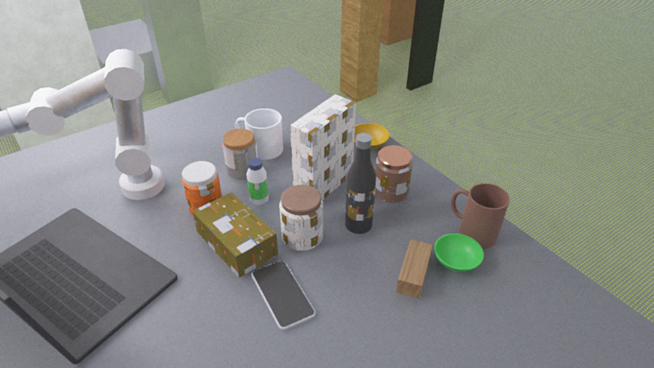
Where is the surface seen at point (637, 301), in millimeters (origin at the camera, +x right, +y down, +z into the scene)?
(1087, 413, 1780)

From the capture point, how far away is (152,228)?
3.627ft

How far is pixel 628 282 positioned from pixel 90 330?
1790mm

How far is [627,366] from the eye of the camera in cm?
85.8

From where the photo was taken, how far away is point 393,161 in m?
1.111

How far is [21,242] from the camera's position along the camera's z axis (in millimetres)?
1056

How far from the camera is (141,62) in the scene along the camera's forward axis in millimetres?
1043

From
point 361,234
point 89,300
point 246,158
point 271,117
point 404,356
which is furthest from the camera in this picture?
point 271,117

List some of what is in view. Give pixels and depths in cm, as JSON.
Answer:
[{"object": "jar", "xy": [201, 185], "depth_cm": 106.6}, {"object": "phone", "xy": [283, 295], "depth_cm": 95.9}, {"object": "laptop", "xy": [78, 282], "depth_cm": 97.3}, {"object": "bowl", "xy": [458, 252], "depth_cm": 105.0}]

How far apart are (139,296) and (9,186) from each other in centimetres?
52.1

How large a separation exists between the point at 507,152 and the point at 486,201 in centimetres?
148.7

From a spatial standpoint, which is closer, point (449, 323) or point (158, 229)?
point (449, 323)

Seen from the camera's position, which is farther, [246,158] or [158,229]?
[246,158]

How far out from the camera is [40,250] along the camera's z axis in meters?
1.038

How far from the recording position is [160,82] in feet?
9.118

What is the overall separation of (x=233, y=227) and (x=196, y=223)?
0.328ft

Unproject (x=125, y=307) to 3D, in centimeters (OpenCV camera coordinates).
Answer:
(-36.8, 22.7, 93.1)

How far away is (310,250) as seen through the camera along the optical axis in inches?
41.66
